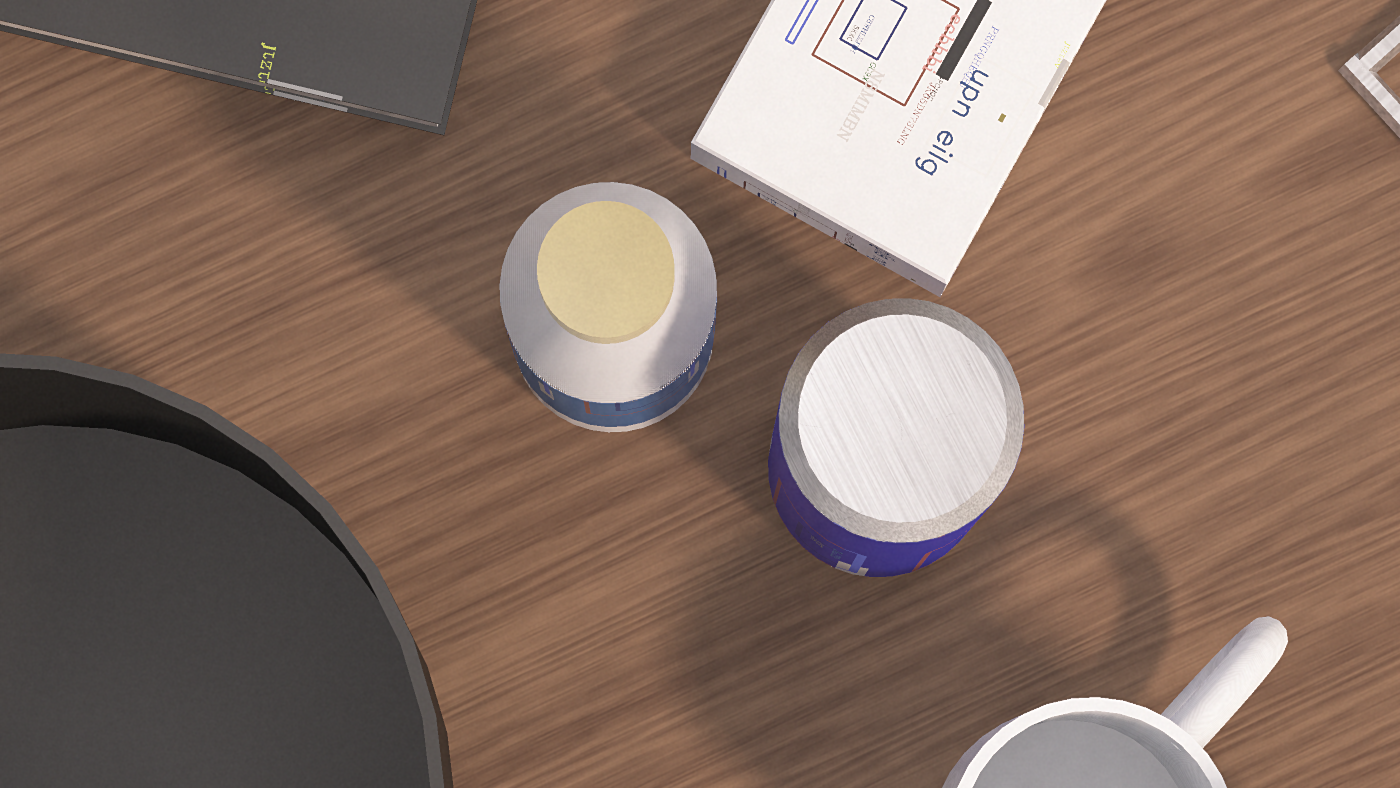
In camera coordinates, the bottle at 610,305 has a depth of 106.1 cm.
Measured in 3D, the distance from the point at 1258,509 to the mug at 1126,730 is 6.7 cm.
The Euclidean distance from the can at 893,436 to the bottle at 610,305 measures 6.8 cm.
The distance from the camera to the mug at 1126,730 is 115.6 cm.
